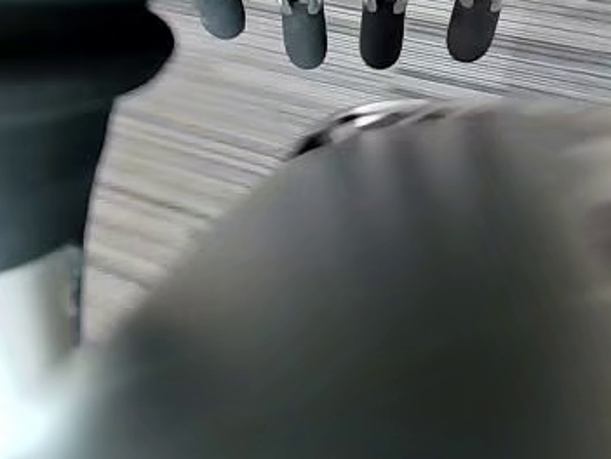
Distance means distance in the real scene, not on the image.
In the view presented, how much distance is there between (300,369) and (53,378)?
0.047 metres

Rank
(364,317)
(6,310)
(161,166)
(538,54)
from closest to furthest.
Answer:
(6,310)
(364,317)
(538,54)
(161,166)

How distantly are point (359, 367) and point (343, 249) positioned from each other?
39 mm

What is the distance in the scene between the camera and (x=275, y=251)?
0.142 meters

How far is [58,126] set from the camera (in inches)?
2.68

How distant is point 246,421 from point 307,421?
0.011m

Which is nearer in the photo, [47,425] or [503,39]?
[47,425]

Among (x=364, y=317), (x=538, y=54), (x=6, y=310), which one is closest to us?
(x=6, y=310)

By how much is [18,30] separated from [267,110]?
23.39 inches

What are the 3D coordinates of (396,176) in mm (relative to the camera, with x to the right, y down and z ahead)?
(31, -18, 177)

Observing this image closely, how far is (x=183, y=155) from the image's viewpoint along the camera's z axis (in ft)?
2.246

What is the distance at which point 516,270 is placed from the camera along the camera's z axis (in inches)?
4.28

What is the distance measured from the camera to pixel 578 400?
0.333 ft

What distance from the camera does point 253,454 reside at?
0.312ft

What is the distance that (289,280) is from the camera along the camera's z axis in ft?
0.430

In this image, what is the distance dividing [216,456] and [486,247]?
0.239ft

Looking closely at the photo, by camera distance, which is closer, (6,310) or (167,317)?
(6,310)

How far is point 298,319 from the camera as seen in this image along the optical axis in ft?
0.396

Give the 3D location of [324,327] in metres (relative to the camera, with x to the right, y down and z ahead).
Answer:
(0.004, 0.022, 0.118)

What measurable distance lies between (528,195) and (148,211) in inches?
24.46

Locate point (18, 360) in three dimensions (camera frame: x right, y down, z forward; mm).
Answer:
(-51, 23, 100)

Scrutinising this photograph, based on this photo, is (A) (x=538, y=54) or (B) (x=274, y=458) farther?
(A) (x=538, y=54)

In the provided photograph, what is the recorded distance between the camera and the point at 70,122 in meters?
0.069
